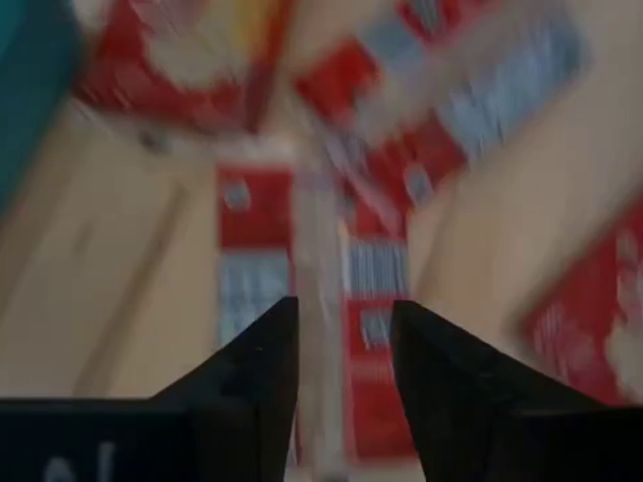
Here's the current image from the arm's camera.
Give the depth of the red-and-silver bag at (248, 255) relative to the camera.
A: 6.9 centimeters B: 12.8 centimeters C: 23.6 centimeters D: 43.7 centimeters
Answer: C
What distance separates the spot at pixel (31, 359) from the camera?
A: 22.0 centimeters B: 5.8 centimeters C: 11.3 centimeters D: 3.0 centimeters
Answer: A
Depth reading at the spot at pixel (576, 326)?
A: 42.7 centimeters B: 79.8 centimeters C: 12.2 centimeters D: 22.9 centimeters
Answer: D
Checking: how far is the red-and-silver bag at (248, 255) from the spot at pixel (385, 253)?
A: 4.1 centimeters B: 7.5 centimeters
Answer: B
